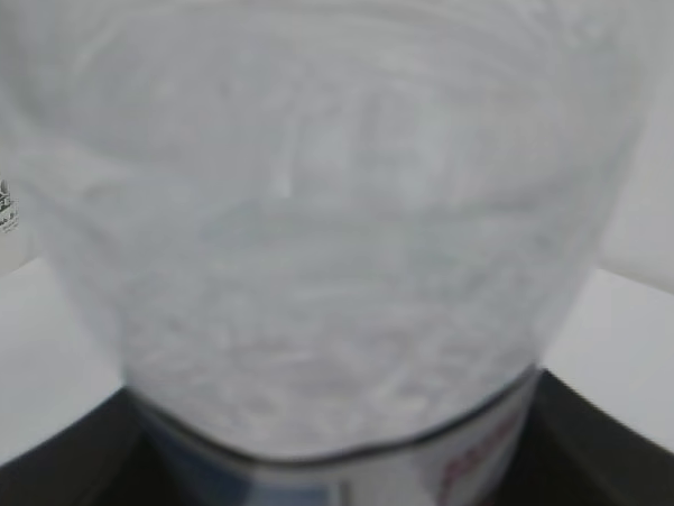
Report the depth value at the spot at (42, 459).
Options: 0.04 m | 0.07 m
0.07 m
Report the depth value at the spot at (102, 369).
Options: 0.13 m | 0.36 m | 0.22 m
0.36 m
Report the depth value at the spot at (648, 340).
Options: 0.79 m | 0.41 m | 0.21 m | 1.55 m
0.41 m
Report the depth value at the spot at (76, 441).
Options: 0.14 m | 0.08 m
0.08 m
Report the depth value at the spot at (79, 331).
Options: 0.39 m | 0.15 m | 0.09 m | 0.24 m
0.39 m
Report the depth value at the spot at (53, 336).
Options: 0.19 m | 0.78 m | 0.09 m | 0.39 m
0.39 m
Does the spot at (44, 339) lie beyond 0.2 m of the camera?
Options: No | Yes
Yes
